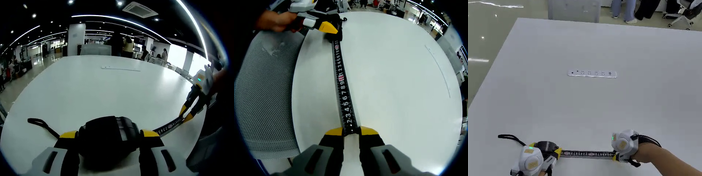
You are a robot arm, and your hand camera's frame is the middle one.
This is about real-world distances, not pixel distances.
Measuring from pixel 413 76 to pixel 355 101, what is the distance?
165 mm

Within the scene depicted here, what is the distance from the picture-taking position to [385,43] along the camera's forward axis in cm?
19.4

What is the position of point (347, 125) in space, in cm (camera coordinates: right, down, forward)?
(-0.7, 5.3, 11.0)

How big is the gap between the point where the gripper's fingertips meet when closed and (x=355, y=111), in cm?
2.8

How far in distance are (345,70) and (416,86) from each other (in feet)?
0.60

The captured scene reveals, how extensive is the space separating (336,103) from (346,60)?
101 millimetres

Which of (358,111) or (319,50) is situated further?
(319,50)

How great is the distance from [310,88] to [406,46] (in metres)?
0.33

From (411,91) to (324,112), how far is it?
0.20 m

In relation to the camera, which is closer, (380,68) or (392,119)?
(392,119)

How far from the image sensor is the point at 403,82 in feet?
0.50

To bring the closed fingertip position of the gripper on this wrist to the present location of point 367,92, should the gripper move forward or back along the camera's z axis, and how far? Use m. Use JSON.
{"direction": "forward", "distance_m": 0.021}

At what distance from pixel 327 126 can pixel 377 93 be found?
4.53 inches

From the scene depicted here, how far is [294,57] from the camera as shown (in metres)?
0.20

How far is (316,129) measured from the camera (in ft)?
0.41

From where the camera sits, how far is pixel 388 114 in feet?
0.43

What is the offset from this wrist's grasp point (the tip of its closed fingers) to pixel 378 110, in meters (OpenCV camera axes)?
(0.043, -0.026, 0.010)

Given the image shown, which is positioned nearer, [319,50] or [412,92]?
[412,92]

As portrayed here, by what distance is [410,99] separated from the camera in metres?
0.14

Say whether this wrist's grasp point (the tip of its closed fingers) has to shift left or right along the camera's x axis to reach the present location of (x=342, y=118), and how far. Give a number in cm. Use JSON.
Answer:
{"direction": "left", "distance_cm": 2.1}

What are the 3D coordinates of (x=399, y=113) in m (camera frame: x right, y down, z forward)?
(0.093, 0.044, 0.131)

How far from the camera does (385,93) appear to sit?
14.5cm

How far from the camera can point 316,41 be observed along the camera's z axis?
0.21 m

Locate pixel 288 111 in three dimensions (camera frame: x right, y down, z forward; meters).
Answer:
(-0.160, 0.052, 0.139)

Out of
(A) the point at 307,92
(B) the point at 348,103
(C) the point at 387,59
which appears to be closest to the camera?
(B) the point at 348,103

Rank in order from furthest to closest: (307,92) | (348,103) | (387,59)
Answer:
(387,59) > (307,92) > (348,103)

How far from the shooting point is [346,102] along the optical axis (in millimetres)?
125
